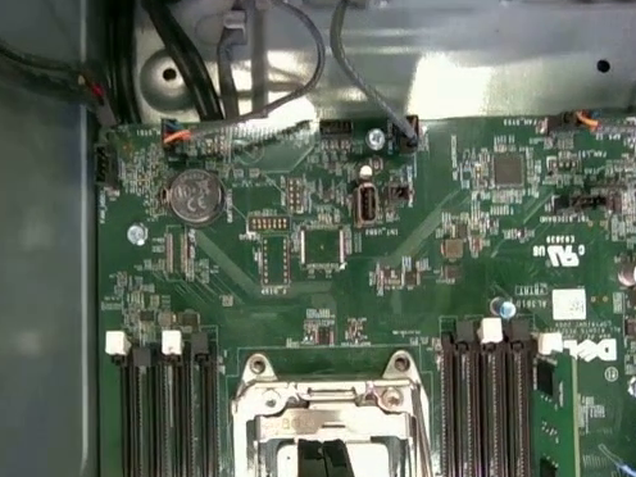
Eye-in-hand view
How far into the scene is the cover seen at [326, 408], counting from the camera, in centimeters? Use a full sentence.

The cover seen at [326, 408] is at a depth of 19.0 centimeters.

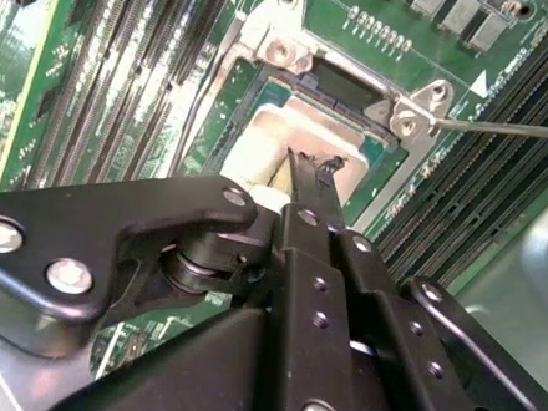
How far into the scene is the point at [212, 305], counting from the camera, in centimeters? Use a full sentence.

The point at [212, 305] is at a depth of 20.3 centimeters.

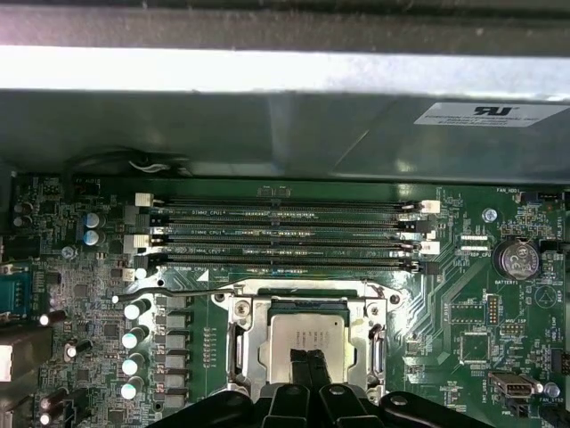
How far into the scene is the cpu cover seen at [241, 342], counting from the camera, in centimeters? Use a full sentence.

The cpu cover seen at [241, 342] is at a depth of 18.3 centimeters.

